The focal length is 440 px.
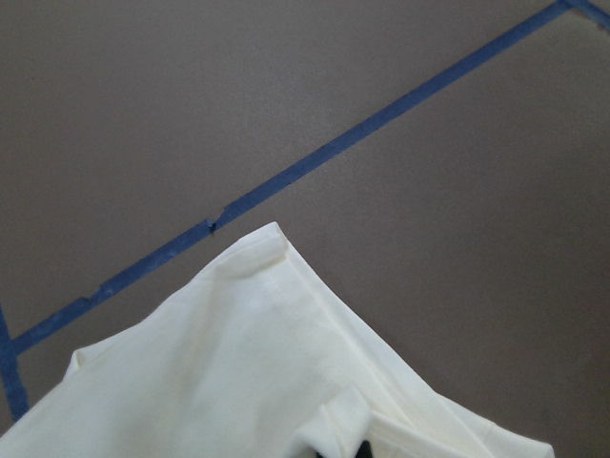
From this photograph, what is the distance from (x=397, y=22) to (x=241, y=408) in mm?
255

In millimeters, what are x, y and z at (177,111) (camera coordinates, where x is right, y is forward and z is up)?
(-83, 286, 75)

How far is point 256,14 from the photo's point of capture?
317 millimetres

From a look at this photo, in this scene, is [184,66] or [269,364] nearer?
[269,364]

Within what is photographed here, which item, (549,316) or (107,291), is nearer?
(549,316)

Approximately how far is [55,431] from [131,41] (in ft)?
0.859

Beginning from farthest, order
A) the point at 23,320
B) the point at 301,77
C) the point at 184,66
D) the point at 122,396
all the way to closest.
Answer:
the point at 184,66 → the point at 301,77 → the point at 23,320 → the point at 122,396

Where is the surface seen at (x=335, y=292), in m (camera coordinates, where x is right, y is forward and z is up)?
(0.014, 0.219, -0.032)

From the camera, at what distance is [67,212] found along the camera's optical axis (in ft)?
0.862

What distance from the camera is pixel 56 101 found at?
30.6 centimetres

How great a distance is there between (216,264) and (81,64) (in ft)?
0.676

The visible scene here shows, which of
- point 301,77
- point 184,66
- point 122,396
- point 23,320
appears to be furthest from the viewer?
point 184,66

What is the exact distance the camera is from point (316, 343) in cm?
20.2

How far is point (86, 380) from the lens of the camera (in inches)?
7.98

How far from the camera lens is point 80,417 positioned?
195 mm

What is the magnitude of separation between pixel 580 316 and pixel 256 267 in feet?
0.504

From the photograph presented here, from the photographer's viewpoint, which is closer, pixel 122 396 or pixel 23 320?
pixel 122 396

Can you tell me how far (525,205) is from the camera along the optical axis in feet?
0.745

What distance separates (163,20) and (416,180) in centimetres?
22.9

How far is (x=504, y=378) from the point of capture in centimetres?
19.4

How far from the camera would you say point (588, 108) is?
0.807ft

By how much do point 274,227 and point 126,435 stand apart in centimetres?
11.6

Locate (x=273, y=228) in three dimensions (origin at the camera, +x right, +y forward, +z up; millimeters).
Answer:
(-17, 227, 0)
